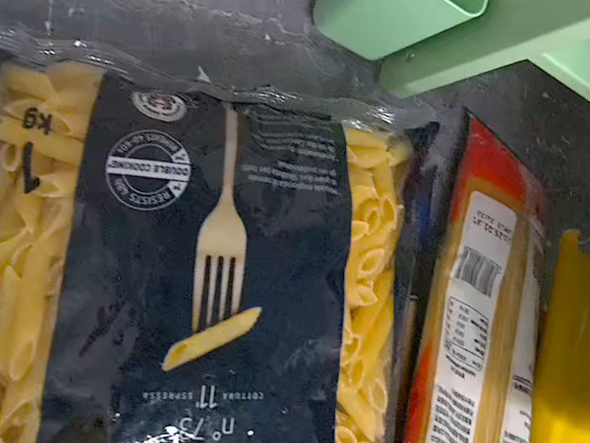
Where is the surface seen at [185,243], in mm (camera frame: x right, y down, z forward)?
(-40, 6, 225)

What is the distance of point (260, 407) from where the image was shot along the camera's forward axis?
228 mm

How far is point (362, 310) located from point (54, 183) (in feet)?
0.443

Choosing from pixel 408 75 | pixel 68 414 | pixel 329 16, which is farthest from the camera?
pixel 408 75

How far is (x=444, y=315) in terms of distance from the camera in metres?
0.330

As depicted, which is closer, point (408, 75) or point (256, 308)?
point (256, 308)

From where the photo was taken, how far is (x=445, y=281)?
1.112ft

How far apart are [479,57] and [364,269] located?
126 mm

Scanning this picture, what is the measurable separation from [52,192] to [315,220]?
0.101m

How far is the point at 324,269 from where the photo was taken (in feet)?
0.789

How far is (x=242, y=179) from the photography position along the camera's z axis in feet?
0.770

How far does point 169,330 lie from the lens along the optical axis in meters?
0.221

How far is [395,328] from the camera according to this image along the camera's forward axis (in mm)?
276

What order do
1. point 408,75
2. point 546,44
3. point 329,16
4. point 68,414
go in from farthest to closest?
point 408,75 > point 329,16 > point 546,44 > point 68,414

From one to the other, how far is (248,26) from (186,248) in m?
0.154

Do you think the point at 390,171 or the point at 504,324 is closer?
the point at 390,171

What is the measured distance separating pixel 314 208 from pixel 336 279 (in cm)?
2.9

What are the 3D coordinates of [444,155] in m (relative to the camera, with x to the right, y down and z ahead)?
(0.107, -0.045, 0.389)

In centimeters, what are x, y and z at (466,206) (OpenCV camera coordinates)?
(11.1, -1.0, 35.7)

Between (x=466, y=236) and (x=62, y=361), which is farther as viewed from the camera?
(x=466, y=236)

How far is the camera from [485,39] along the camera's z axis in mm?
287

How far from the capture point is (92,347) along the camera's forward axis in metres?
0.218
